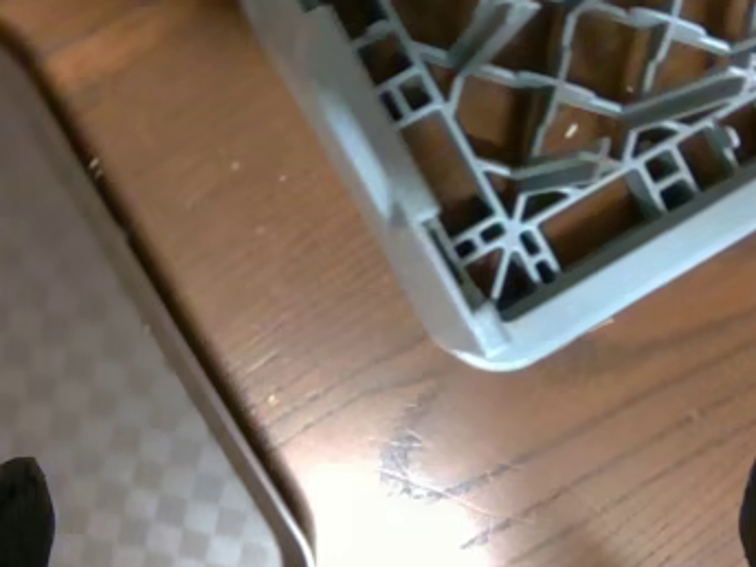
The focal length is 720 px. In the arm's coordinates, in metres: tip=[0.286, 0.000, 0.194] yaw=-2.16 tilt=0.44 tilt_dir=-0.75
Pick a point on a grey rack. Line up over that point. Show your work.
Grey rack: pixel (491, 271)
Going straight down, the gripper lands at: (345, 344)
Gap right in the picture ≈ 0.059 m
Gap up in the picture ≈ 0.031 m
Picture right, in the arm's axes = (cos(yaw), sin(yaw)) = (cos(-2.16), sin(-2.16)) = (-0.556, -0.831)
Picture up, in the arm's axes = (-sin(yaw), cos(yaw)) = (0.831, -0.556)
Move = gap right × picture right + gap up × picture up = 0.059 × (-0.556, -0.831) + 0.031 × (0.831, -0.556) = (-0.007, -0.066) m
Goal = tip + move = (0.286, 0.000) + (-0.007, -0.066) = (0.279, -0.066) m
Length of the move = √((-0.007)² + (-0.066)²) = 0.066 m
Lined up already (within 0.02 m)? 0.066 ≥ 0.02, so no
